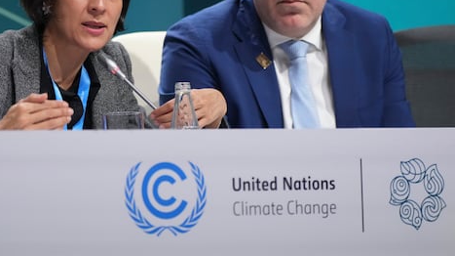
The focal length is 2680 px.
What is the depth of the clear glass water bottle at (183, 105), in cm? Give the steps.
Endpoints: (185, 81), (185, 128)
Physical size ≈ 7.1 cm
Size in the image = 128 - 81 = 47 px
Distance from the camera = focal length · physical size / size in the image = 2680 · 7.1 / 47 = 404.9 cm
